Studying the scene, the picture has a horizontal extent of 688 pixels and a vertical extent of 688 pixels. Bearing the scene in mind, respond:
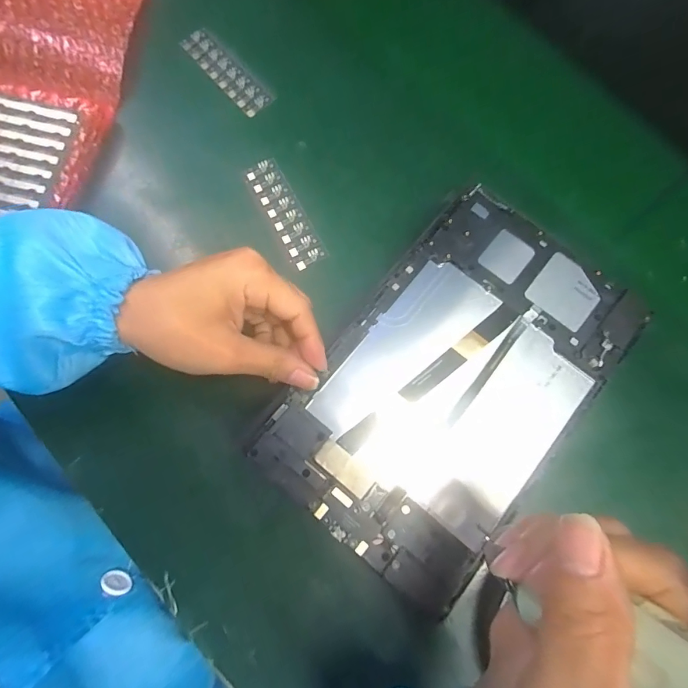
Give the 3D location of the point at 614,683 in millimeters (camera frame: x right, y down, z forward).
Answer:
(75, 94, 120)

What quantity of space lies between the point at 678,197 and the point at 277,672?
1.462 feet

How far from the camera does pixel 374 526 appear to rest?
0.253 meters

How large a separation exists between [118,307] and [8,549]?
15.3cm

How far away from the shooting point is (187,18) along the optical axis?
360 millimetres

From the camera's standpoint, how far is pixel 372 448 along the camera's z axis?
26.6cm

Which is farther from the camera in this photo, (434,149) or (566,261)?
(434,149)

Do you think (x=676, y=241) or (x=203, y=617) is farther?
(x=676, y=241)

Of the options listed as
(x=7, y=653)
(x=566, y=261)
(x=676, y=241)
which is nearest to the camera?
(x=7, y=653)

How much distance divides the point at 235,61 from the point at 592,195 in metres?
0.312

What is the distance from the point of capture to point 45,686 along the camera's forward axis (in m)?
0.216

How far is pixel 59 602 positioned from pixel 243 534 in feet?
0.352

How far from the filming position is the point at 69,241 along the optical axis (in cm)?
23.2

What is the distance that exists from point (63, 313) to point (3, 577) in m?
0.147

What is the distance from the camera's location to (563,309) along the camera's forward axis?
0.286m

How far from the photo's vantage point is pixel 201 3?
365 millimetres

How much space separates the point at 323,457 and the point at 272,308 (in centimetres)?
9.7

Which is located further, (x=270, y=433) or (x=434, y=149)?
(x=434, y=149)

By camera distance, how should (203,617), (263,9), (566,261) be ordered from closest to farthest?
(203,617)
(566,261)
(263,9)

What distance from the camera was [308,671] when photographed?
26.2cm

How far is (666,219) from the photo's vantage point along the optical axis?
337 millimetres

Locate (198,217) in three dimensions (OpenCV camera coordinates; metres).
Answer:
(-0.110, -0.096, 0.325)

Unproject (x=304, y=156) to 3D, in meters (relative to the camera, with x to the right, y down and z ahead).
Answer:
(-0.031, -0.150, 0.344)
